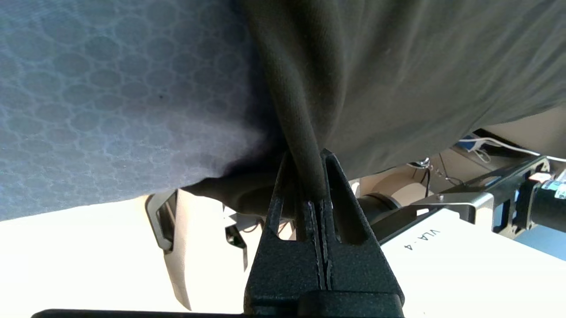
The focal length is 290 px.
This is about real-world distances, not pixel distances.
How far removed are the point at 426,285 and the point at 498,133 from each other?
118.9 cm

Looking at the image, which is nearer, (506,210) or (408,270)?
(408,270)

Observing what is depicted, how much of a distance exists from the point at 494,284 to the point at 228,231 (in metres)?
0.51

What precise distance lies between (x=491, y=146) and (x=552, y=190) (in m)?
0.89

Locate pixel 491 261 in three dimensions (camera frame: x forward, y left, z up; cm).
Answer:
(31.2, -23.0, -10.9)

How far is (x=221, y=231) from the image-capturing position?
2.037 ft

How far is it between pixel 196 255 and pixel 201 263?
0.090ft

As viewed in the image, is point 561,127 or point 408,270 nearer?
point 408,270

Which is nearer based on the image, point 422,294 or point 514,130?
point 422,294

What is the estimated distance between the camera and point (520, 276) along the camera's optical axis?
11.46 inches

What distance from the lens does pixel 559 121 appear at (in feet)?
3.30

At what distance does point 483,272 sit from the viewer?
30.4cm

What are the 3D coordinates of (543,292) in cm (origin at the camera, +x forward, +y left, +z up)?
(27.3, -25.1, -12.5)

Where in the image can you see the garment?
[398,66]

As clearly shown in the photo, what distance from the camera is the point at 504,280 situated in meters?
0.29

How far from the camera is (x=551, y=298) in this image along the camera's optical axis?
0.877 feet

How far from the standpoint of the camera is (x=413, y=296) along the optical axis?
0.967ft

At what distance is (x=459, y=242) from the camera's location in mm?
346
